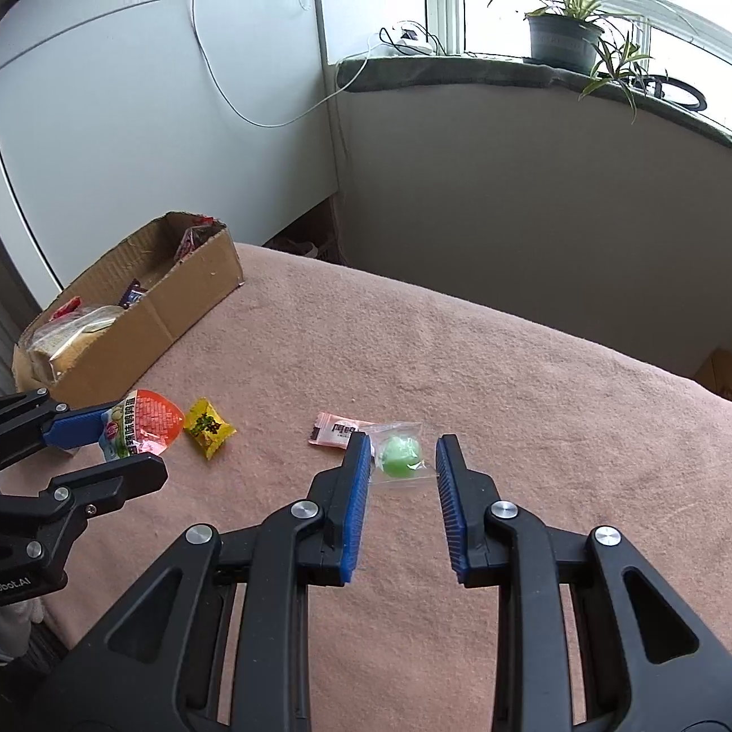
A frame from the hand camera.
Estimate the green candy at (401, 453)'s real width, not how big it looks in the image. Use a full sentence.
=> In reality, the green candy at (401, 453) is 1.4 centimeters wide.
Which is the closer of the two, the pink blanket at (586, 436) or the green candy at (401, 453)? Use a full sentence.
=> Of the pink blanket at (586, 436) and the green candy at (401, 453), nearest the camera position is the green candy.
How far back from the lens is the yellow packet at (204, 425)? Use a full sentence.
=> The yellow packet at (204, 425) appears at a camera distance of 20.4 centimeters.
